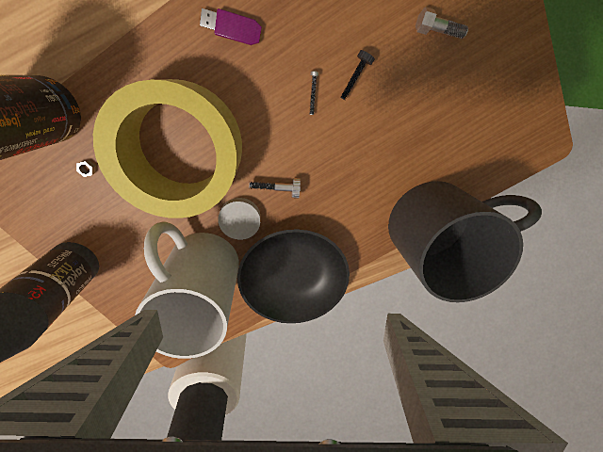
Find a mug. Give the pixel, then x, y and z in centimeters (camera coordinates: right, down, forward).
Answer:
[195,274], at (-8.8, 4.0, 26.5)

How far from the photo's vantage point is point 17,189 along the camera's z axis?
0.30 metres

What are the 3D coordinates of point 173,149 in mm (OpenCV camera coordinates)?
(-118, -71, 295)

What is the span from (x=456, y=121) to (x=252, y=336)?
1.27 meters

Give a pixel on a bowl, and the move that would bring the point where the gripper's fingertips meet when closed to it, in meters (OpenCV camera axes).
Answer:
[293,276], offset (0.002, 0.019, 0.237)

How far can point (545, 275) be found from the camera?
1.35 metres

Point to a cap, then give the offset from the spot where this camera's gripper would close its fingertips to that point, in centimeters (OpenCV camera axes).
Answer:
(239, 218), offset (-5.0, -4.5, 19.5)

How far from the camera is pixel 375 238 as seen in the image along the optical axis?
351 mm

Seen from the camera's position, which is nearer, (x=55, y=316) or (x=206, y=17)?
(x=206, y=17)

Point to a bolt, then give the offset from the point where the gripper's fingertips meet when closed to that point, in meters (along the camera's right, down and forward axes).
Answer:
[280, 186], offset (-0.009, -0.075, 0.183)

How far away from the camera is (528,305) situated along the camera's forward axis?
4.657 feet

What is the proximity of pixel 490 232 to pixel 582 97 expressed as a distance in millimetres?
444

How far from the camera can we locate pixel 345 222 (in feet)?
1.12

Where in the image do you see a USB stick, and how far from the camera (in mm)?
(232,25), 251 mm

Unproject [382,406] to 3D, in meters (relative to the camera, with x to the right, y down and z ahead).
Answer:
(0.418, 0.926, 1.637)

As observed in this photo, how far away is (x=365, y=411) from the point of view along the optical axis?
1645 mm

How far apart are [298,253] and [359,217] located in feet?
0.25

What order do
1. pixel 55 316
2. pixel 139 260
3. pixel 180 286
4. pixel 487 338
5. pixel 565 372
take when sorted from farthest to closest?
1. pixel 565 372
2. pixel 487 338
3. pixel 139 260
4. pixel 55 316
5. pixel 180 286

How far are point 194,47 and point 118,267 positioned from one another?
0.770 ft

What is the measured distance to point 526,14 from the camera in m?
0.27

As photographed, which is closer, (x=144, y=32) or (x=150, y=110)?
(x=144, y=32)

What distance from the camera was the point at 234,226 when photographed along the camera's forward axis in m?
0.32
